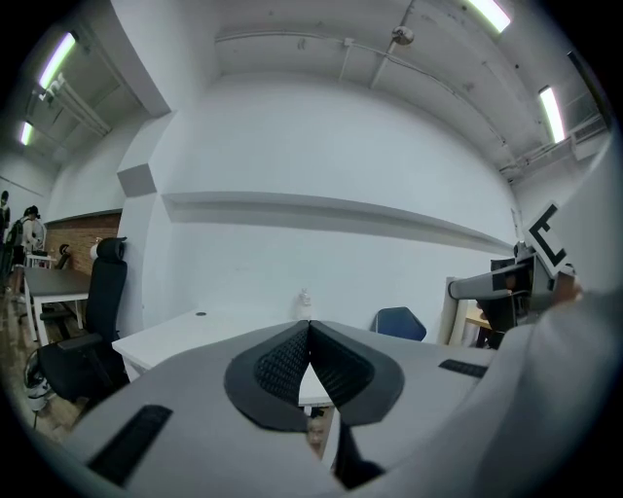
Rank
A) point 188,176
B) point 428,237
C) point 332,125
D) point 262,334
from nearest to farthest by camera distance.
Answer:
point 262,334, point 188,176, point 332,125, point 428,237

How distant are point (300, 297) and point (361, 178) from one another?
2.562 feet

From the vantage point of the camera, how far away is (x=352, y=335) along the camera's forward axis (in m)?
0.081

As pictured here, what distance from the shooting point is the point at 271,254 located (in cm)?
84.4

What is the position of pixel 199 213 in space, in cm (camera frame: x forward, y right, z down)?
(81.5, -72.0, -23.3)

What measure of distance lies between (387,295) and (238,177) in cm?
118.1

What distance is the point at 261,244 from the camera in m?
0.844

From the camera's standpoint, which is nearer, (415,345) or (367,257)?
(415,345)

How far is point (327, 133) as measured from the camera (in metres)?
0.825

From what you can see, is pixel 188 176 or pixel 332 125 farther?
pixel 332 125

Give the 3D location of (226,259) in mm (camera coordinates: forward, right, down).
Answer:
(809, -496, 61)

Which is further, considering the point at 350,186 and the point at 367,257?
the point at 367,257

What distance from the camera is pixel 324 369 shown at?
84mm

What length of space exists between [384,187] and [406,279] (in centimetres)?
66.1

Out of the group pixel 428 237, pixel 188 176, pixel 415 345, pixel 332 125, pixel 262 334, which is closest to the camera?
pixel 415 345

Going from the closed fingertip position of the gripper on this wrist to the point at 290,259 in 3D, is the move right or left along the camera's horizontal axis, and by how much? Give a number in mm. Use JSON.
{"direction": "left", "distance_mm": 118}

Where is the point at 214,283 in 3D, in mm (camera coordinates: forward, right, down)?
(785, -570, 208)

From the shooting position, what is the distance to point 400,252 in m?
0.948

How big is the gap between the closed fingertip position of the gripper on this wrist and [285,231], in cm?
78.9

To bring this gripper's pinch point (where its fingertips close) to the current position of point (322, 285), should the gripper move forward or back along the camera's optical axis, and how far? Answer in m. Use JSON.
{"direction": "forward", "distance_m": 0.749}

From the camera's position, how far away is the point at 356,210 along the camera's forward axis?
2.995 feet

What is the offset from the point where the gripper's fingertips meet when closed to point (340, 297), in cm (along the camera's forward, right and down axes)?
(75.4, 18.1, 24.2)

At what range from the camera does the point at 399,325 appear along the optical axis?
82.8 cm

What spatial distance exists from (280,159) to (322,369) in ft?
3.042

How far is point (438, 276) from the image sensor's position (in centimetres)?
97.7

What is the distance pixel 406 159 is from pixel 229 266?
143.5cm

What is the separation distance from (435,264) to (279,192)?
1.287 metres
